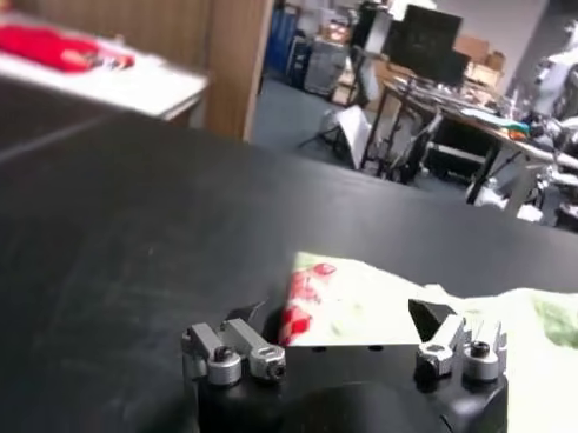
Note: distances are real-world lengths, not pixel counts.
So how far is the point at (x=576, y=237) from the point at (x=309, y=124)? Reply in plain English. Just about 379.8 cm.
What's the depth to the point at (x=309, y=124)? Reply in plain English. About 427.7 cm.
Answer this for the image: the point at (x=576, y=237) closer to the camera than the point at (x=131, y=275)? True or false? false
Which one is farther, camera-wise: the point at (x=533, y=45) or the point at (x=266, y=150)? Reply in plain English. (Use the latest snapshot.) The farther one is the point at (x=533, y=45).
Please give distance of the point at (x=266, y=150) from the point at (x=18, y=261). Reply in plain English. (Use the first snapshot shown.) approx 39.4 cm
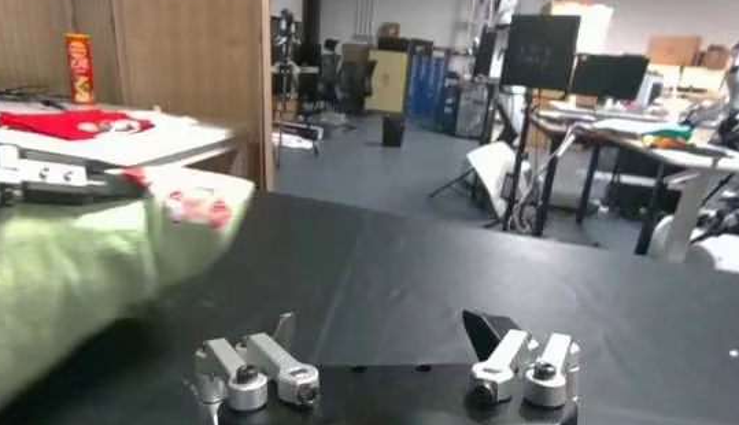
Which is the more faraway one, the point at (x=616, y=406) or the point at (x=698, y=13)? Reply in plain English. That would be the point at (x=698, y=13).
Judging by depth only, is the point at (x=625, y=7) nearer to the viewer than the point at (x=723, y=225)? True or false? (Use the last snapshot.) false
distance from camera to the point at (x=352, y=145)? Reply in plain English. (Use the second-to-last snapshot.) About 322.4 cm.
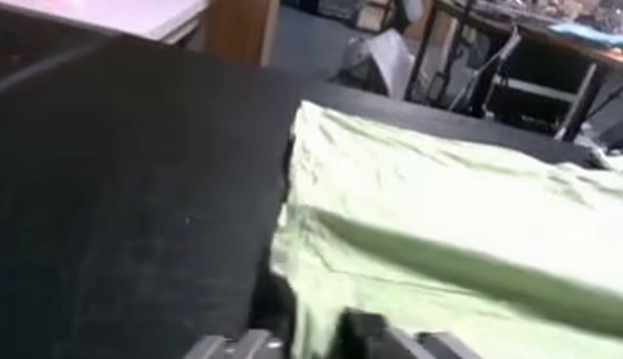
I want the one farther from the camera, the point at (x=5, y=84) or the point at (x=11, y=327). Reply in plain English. the point at (x=5, y=84)
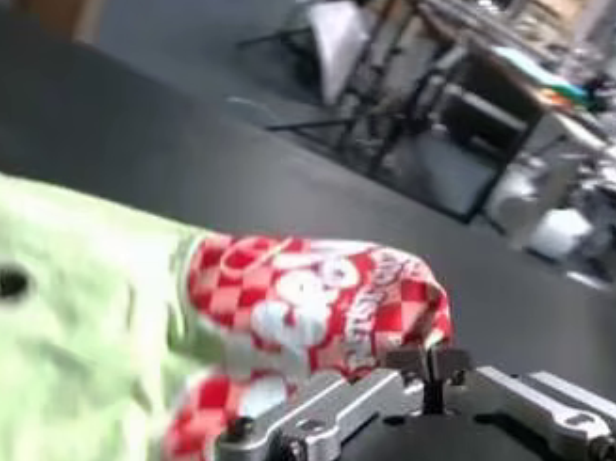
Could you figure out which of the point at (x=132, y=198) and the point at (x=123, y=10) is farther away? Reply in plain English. It's the point at (x=123, y=10).
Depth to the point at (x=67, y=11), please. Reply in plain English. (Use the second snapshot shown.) Looks like 152.5 cm.
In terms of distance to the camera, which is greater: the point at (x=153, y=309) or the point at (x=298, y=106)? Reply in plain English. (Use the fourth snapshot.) I'd go with the point at (x=298, y=106).
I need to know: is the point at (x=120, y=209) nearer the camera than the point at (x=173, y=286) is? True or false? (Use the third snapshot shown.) false
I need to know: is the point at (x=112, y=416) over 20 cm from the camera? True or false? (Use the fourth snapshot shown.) true
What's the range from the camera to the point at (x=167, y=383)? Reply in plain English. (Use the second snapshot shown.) Its depth is about 30.6 cm.
